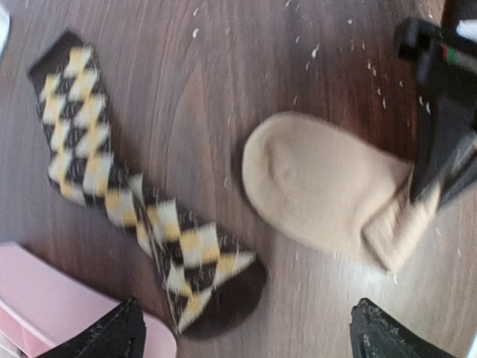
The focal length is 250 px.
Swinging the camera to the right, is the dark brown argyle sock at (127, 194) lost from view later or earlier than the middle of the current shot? Earlier.
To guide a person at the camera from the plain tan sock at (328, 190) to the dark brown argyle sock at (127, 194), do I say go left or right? Left.
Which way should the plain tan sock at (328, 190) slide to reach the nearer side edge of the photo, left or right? Right.
